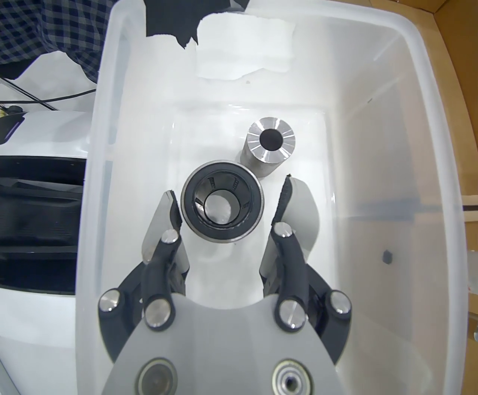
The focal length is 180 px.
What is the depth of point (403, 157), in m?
0.11
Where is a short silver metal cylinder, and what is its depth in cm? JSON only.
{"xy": [271, 147], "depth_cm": 13.5}
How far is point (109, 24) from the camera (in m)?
0.09
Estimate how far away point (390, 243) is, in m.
0.12
